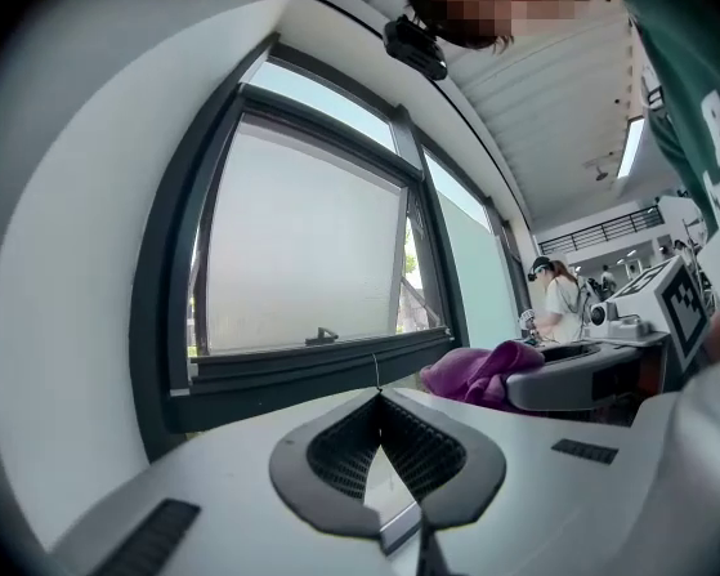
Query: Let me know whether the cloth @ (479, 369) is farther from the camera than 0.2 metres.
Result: nope
